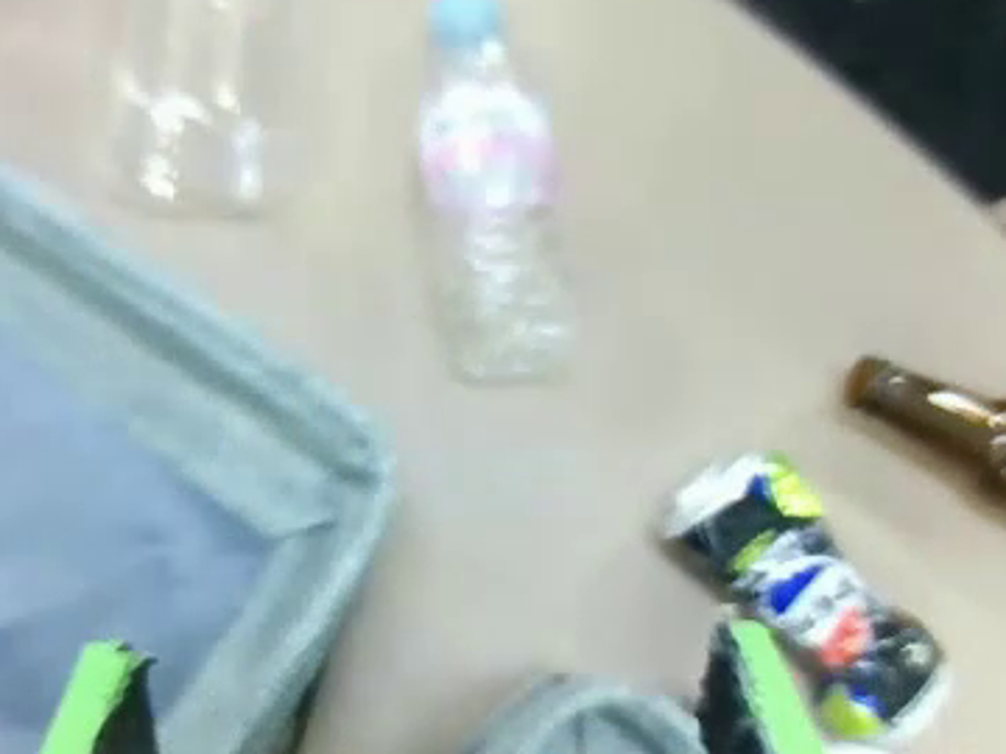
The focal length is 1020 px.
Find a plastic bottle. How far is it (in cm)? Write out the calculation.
Location: (487, 132)
Edge pixels: (422, 190), (555, 174)
Size in the image = √((555 - 422)² + (190 - 174)²) = 134 px
Actual size ≈ 5.6 cm
Distance from the camera = focal length × actual size / size in the image = 1020 × 5.6 / 134 = 42.6 cm
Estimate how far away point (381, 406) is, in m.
0.419
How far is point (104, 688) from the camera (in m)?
0.127
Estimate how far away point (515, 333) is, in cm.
40.4
